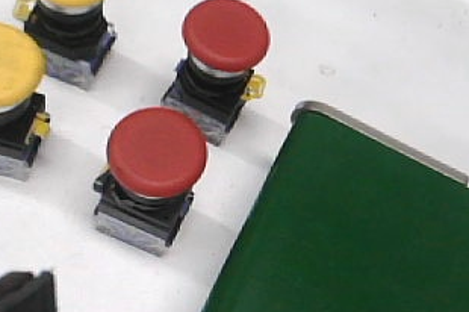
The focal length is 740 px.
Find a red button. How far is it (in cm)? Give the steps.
Pixel: (158, 147)
Edges: (108, 152), (206, 152)
Size in pixels = 206 - 108 = 98 px
Real size ≈ 3.6 cm
Distance = focal length × real size / size in pixels = 740 × 3.6 / 98 = 27.2 cm
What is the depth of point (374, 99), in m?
0.41
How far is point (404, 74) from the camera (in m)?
0.43
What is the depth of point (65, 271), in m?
0.32
